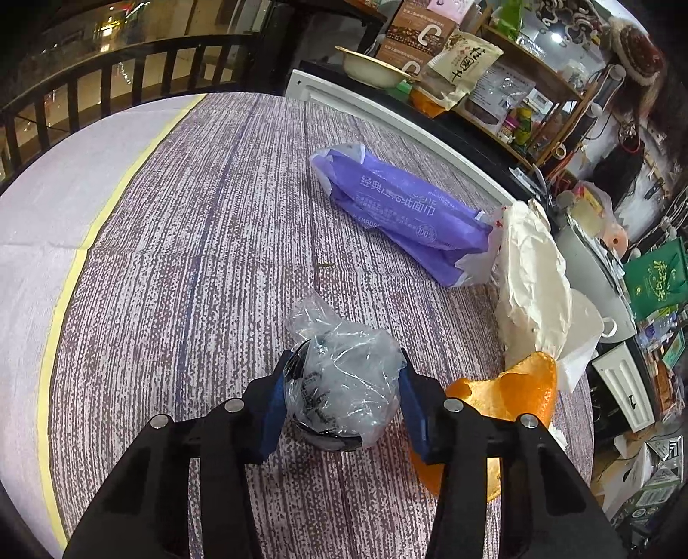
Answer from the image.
Prompt: Give me the depth of the spot at pixel [472, 323]. Measure in centimetres.
Response: 20.1

Prompt: Is the spot at pixel [460, 430] in front of the spot at pixel [375, 359], as seen from the camera? (Y/N)
Response: Y.

Prompt: Which of the spot at pixel [234, 185] and the spot at pixel [262, 160] is the camera farther from?
Response: spot at pixel [262, 160]

Prompt: How far off is the spot at pixel [262, 160] from the spot at pixel [460, 430]? Measure in centimetres.
Response: 25.5

Prompt: Give me the depth of the spot at pixel [476, 134]. Measure in centimetres.
Response: 58.2

Prompt: What's the depth to the spot at pixel [459, 416]? Measure in centimetres.
Response: 7.0

Prompt: how far is the spot at pixel [459, 416] from the spot at pixel [234, 185] in real life
Measure in centimetres.
Response: 21.4

